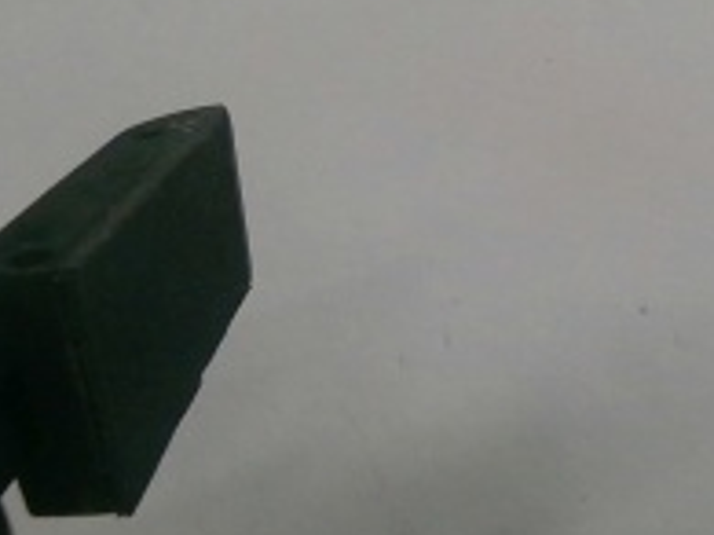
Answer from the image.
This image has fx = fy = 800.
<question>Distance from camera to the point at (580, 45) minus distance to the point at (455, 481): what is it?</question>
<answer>7.8 centimeters</answer>
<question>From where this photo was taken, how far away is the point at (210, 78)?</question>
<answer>21.7 centimeters</answer>
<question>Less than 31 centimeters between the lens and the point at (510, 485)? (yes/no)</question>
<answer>Yes</answer>
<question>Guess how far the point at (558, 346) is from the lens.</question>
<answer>15.9 centimeters</answer>
